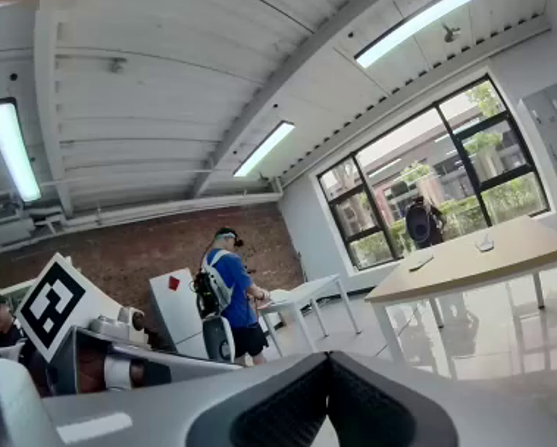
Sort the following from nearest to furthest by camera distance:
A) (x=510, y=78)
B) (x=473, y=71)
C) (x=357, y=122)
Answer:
1. (x=510, y=78)
2. (x=473, y=71)
3. (x=357, y=122)

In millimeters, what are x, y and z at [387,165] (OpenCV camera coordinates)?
(1792, -1025, 3400)

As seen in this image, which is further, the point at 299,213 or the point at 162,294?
the point at 299,213

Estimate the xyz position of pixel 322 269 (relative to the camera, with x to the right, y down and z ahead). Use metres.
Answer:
(0.874, 0.939, 4.354)

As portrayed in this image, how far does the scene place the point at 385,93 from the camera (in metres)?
2.71

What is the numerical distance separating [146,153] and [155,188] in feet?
3.05

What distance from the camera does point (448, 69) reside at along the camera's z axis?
208.1 cm

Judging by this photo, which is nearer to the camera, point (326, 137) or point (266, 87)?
point (266, 87)

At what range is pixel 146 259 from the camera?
3080mm

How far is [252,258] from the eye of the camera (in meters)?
4.12

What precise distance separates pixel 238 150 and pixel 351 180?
2045 mm

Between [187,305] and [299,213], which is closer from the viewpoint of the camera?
[187,305]

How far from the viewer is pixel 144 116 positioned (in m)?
1.98

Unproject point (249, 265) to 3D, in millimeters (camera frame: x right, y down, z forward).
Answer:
(-544, 749, 4028)

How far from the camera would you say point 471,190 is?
2451 mm

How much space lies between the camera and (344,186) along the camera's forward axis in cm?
403.0

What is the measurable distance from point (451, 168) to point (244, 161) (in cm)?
296.9

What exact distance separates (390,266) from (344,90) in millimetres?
2738

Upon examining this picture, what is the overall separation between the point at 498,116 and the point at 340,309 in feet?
12.55

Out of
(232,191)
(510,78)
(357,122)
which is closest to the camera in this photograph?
(510,78)

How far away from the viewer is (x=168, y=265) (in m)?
3.24

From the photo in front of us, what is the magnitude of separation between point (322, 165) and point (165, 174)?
8.479 ft

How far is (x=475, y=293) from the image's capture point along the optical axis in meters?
1.61
